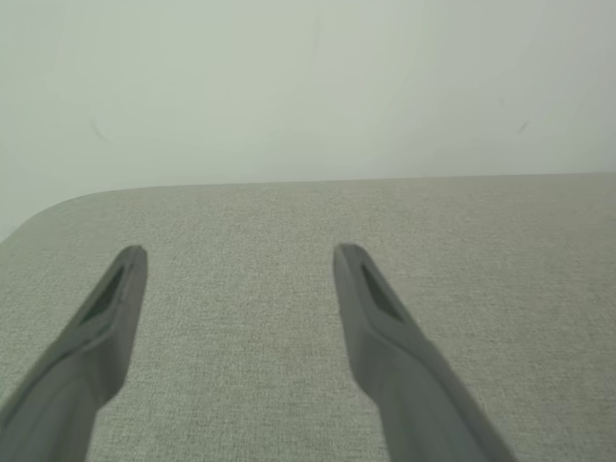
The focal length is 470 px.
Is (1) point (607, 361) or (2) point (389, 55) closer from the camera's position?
(1) point (607, 361)

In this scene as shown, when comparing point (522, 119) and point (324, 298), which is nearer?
point (324, 298)

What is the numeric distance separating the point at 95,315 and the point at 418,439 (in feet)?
0.197

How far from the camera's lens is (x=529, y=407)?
255 millimetres

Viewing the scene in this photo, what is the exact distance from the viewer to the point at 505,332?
0.979 ft

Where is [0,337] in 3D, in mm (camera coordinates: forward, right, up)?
(305, -222, -77)

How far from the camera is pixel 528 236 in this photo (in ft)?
1.278

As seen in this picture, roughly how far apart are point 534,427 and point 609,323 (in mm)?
99

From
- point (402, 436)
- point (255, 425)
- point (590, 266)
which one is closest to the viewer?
point (402, 436)

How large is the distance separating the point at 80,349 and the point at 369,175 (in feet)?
2.137

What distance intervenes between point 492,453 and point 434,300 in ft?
0.847

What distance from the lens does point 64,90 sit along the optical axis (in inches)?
24.91

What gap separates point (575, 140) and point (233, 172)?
47.0 centimetres

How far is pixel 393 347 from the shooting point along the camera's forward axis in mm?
89

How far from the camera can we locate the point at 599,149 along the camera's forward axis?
693 mm

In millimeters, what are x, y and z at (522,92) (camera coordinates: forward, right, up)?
(653, 276, 180)

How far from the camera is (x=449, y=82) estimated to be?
64.5 cm

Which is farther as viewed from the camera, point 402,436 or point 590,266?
point 590,266

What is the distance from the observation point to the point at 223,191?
49.1cm

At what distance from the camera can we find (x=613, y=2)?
60.5 centimetres

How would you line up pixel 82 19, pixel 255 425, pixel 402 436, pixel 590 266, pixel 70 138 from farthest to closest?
pixel 70 138, pixel 82 19, pixel 590 266, pixel 255 425, pixel 402 436

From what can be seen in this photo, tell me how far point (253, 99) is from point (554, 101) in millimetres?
396

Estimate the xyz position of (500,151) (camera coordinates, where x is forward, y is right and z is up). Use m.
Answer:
(0.692, 0.264, 0.109)
